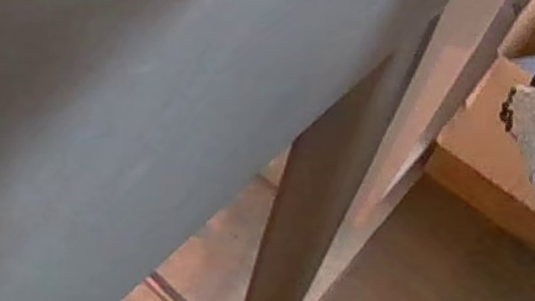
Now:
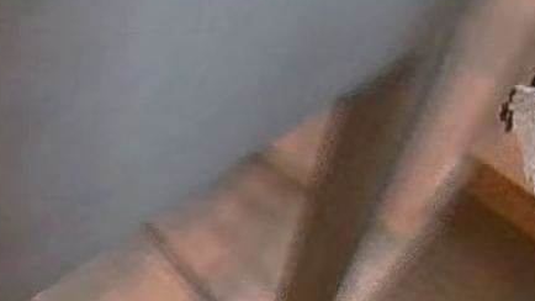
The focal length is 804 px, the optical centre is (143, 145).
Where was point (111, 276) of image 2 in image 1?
hidden
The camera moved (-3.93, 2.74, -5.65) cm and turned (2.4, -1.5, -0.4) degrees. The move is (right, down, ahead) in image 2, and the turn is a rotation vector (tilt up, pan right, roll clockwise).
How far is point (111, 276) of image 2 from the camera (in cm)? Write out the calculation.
In image 1: hidden, so can't triangulate
Depth by eye ≈ 100.0 cm
